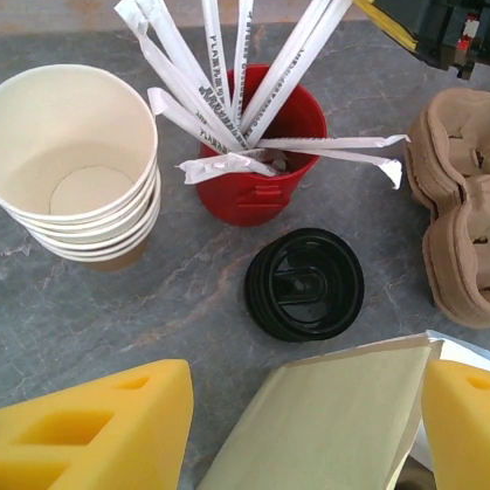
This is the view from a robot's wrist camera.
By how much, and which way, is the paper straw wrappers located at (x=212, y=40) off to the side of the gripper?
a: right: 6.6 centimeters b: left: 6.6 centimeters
b
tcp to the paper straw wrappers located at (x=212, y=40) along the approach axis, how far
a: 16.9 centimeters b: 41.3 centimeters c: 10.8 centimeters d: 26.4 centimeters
d
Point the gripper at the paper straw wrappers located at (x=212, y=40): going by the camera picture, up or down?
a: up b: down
a
